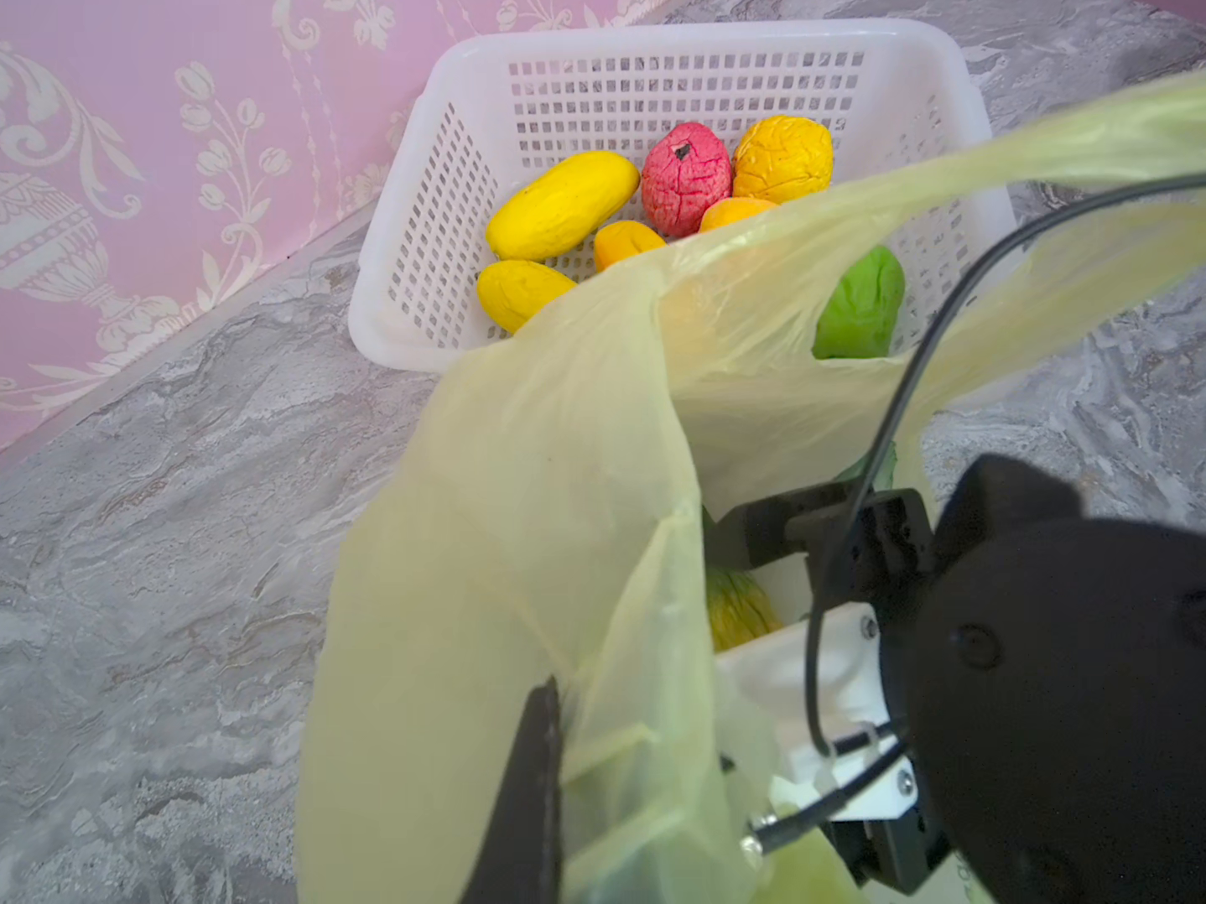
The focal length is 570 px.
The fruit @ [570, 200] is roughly 54 millimeters across.
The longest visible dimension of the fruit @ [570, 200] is 117 millimeters.
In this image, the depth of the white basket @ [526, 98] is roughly 420 millimeters.
